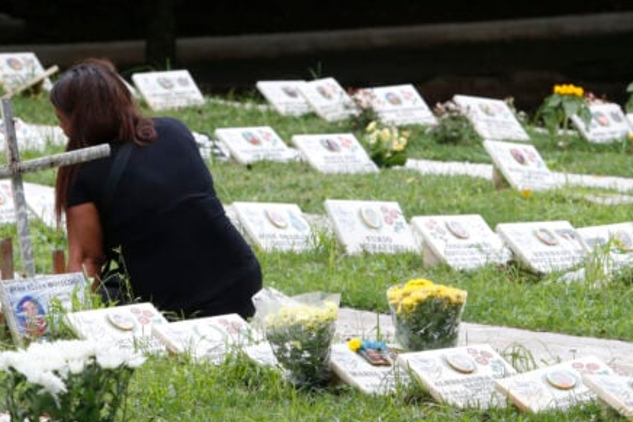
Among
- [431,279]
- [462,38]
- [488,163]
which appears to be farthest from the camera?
[462,38]

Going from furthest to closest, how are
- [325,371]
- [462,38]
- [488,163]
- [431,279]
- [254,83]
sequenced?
[462,38] > [254,83] > [488,163] > [431,279] > [325,371]

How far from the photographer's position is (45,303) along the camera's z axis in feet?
41.2

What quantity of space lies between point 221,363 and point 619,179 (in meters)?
10.6

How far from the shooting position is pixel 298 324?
11602 mm

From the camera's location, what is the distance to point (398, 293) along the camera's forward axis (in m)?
12.6

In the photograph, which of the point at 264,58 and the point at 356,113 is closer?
the point at 356,113

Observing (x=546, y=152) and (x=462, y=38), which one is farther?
(x=462, y=38)

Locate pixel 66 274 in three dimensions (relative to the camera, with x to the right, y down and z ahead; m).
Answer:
(-0.90, 0.23, 12.86)

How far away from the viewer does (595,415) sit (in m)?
11.4

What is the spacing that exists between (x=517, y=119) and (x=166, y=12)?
27.9 ft

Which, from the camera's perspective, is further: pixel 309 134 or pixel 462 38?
pixel 462 38

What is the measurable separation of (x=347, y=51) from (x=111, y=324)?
28910 mm

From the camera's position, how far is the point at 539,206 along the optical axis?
20.2 m

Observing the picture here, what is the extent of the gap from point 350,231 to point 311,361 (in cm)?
565

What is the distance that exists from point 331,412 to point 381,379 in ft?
2.37

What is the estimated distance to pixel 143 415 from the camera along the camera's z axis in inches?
444

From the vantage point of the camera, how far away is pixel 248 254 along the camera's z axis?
13.9m

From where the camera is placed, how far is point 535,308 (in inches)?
596

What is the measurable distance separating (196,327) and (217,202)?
102 centimetres

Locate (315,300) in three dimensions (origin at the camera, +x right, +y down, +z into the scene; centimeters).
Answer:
(0, 32, 1255)

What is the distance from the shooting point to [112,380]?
9101mm

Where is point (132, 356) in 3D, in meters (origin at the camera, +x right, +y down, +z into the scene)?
(-0.47, 0.37, 9.23)
